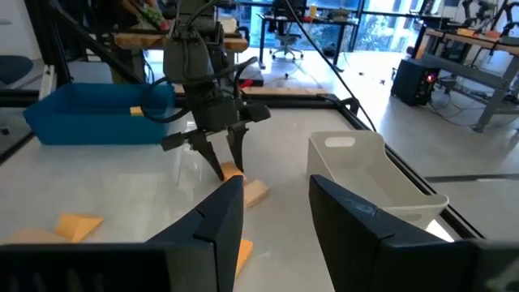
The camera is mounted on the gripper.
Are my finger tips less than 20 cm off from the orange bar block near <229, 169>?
no
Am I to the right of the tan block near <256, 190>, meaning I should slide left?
yes
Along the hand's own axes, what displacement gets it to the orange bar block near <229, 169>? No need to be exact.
6 cm left, then 14 cm down, then 31 cm forward
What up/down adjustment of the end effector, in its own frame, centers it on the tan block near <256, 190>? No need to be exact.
16 cm down
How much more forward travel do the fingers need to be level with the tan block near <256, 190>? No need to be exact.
28 cm
